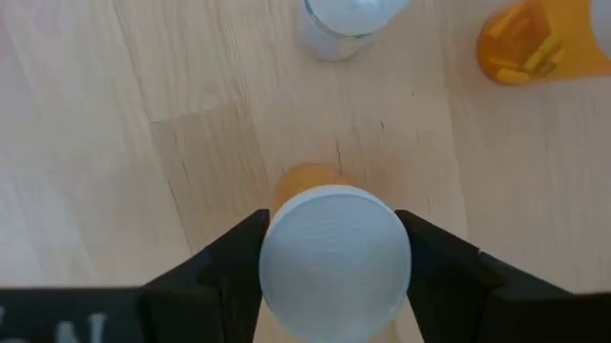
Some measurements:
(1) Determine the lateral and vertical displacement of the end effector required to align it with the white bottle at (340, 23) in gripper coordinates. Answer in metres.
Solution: Shift 0.001m to the right and 0.065m up.
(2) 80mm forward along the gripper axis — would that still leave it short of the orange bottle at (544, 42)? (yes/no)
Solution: No
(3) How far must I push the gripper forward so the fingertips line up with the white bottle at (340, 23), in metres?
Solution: Roughly 0.009m.
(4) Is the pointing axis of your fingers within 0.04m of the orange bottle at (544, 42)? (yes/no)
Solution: No
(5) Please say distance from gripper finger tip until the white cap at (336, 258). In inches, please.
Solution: Looks like 1.1in.
